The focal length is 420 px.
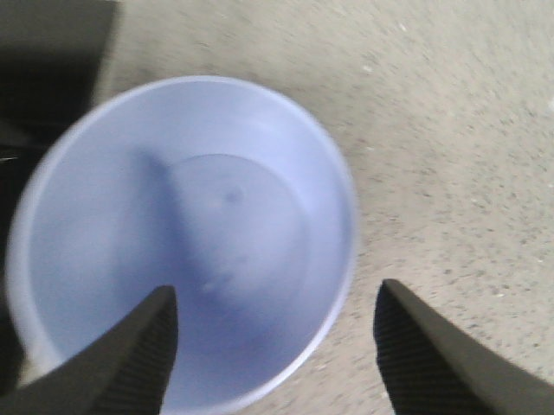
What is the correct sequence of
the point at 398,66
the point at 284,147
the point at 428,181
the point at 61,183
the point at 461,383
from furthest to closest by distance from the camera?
the point at 398,66 > the point at 428,181 > the point at 284,147 > the point at 61,183 > the point at 461,383

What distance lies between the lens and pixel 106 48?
30.0cm

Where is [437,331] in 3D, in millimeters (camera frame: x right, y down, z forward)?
(32, 27, 86)

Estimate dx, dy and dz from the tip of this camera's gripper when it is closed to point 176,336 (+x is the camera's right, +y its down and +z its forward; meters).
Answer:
(-0.027, 0.004, -0.008)

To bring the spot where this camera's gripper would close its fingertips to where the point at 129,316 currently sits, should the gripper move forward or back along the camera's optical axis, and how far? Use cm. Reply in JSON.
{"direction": "back", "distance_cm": 2.3}

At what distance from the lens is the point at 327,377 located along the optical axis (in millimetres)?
232

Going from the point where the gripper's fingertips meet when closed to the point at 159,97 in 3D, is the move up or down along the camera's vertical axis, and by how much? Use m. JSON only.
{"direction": "up", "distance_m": 0.081}

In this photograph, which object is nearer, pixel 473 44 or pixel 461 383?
pixel 461 383

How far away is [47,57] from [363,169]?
0.768ft

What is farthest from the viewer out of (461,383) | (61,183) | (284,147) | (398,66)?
(398,66)

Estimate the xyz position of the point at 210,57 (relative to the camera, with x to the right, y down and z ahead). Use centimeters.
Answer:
(-4.8, -9.8, 29.5)

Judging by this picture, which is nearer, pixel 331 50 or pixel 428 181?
pixel 428 181

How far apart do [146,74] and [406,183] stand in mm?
189

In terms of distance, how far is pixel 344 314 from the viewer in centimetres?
24.1

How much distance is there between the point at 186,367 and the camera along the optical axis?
191 millimetres

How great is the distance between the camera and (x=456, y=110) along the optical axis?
0.276m

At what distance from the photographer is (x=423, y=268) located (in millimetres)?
247

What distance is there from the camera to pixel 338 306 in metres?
0.172

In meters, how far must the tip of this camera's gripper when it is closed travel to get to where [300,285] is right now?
0.116

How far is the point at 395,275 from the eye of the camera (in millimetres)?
246

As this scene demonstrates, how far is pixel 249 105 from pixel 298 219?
71mm

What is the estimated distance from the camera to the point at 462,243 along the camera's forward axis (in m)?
0.250

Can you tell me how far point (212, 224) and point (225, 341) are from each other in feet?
0.221

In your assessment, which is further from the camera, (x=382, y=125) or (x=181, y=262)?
(x=382, y=125)

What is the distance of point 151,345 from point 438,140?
230mm

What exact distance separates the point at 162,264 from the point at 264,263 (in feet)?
0.185

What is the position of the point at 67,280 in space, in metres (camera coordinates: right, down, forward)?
(-0.098, 0.038, 0.197)
